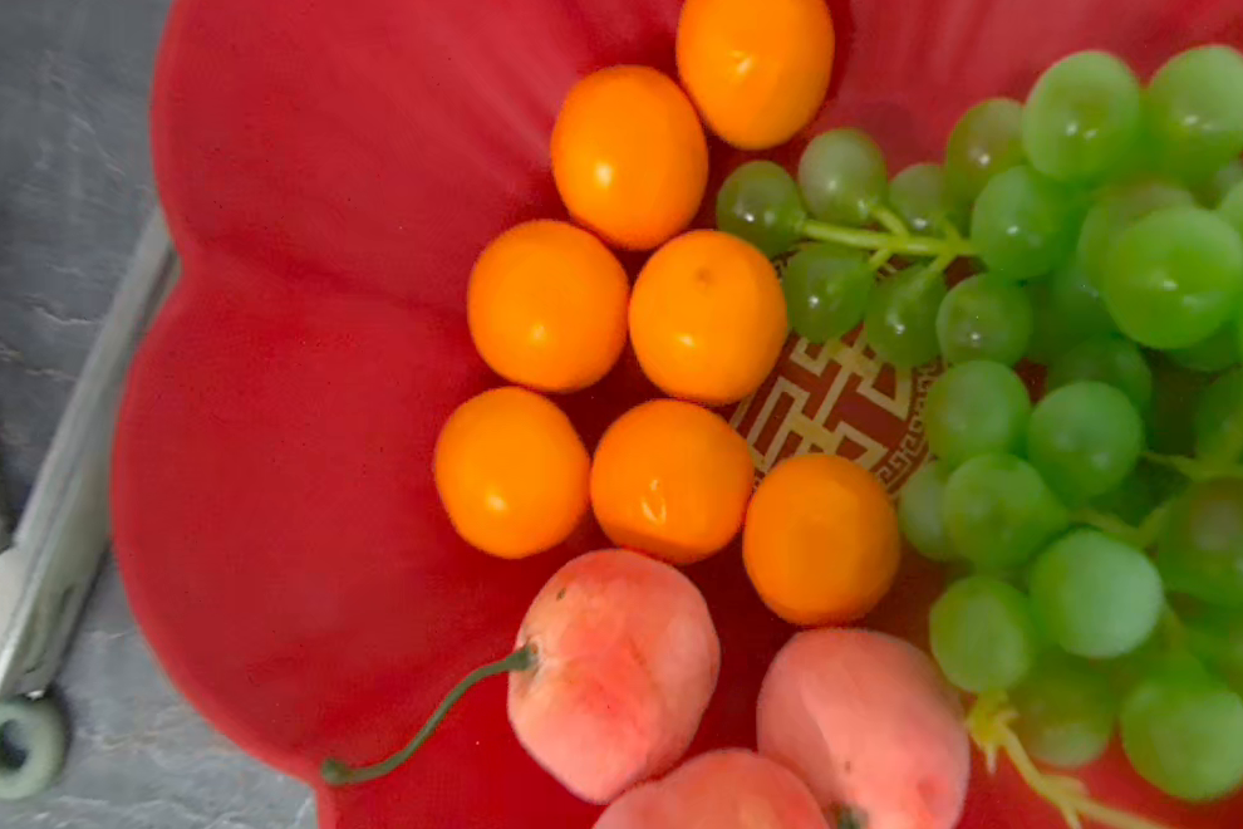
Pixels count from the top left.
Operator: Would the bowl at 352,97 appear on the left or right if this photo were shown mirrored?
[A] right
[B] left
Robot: A
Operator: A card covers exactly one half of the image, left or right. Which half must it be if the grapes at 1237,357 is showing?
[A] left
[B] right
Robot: A
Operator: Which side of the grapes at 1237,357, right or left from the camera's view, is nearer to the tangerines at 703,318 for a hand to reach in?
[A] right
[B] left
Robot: B
